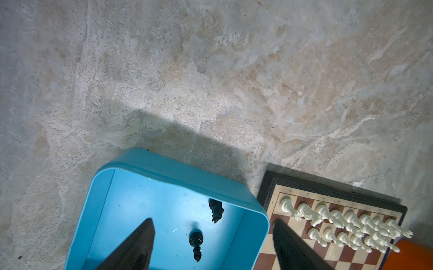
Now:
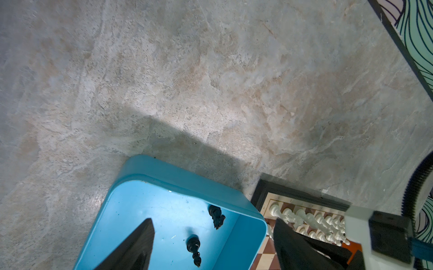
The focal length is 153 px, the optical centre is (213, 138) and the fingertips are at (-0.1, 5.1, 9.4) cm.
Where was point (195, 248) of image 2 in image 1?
[197, 243]
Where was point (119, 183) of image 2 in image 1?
[99, 170]
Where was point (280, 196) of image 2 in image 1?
[293, 189]
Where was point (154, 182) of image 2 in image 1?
[134, 170]
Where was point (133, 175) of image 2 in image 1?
[114, 163]
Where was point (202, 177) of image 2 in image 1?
[198, 169]
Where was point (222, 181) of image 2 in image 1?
[221, 173]
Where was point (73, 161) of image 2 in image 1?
[76, 156]
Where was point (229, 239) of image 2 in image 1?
[236, 236]
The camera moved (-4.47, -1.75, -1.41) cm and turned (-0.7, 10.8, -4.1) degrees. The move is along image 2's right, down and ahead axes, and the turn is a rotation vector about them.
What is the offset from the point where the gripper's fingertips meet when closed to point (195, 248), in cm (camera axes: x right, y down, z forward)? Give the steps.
Same point in image 1: (197, 243)
Lens distortion: small
With the camera's turn undone = (197, 243) rotated by (0.7, -10.8, 4.1) degrees = (159, 242)
Disparity in x = 159 - 195 = -36 px
Pixels from centre = 159 - 213 = -54 px
Depth = (focal length · move right - pixels from centre · move ahead) / disparity = (153 · (-4.47) - (-54) · (-1.41)) / (-36) = (-683.91 - 76.14) / (-36) = -760.05 / (-36) = 21.1 cm
Right of the camera ≈ -2.5 cm
Down from the camera ≈ 14.2 cm
Offset = (right, down, depth) - fingertips = (-2.5, 14.2, 21.1) - (-0.1, 5.1, 9.4) = (-2.4, 9.1, 11.7) cm
Would the fingertips close on that exact spot? no
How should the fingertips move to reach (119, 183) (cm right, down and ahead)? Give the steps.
Same point in image 1: (99, 170)
Lens distortion: small
With the camera's turn undone = (99, 170) rotated by (0.7, -10.8, 4.1) degrees = (44, 163)
Disparity in x = 44 - 119 = -75 px
Pixels from centre = 44 - 213 = -169 px
Depth = (focal length · move right - pixels from centre · move ahead) / disparity = (153 · (-4.47) - (-169) · (-1.41)) / (-75) = (-683.91 - 238.29) / (-75) = -922.2 / (-75) = 12.3 cm
Right of the camera ≈ -7.6 cm
Down from the camera ≈ 3.4 cm
Offset = (right, down, depth) - fingertips = (-7.6, 3.4, 12.3) - (-0.1, 5.1, 9.4) = (-7.5, -1.7, 2.9) cm
Would the fingertips close on that exact spot? no
